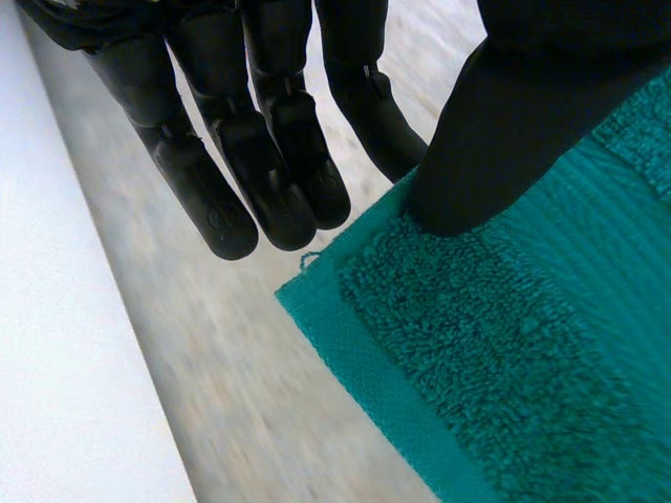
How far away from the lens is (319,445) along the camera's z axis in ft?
1.593

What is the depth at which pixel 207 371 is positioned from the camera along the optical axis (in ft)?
1.791

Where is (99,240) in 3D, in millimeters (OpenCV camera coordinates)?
(-389, -24, 670)

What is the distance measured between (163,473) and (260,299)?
0.238 m

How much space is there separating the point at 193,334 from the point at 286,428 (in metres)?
0.185

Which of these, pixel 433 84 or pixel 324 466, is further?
pixel 433 84

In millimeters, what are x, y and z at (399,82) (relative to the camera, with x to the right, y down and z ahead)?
(105, -287, 681)

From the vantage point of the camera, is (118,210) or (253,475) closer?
(253,475)

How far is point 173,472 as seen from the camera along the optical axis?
0.492 metres

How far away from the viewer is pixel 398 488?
1.489 ft

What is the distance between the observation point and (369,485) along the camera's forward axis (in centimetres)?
45.9

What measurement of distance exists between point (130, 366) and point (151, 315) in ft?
0.252

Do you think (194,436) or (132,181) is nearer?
(194,436)

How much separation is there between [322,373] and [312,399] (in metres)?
0.033

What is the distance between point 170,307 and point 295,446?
0.875ft

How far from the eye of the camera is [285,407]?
51.0 centimetres

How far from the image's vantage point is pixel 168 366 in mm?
558

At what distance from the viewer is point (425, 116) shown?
655mm

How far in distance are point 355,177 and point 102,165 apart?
1.522 ft

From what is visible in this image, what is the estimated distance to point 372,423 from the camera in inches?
19.14

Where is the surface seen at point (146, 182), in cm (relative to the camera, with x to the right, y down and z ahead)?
(-32.4, -12.3, 69.8)
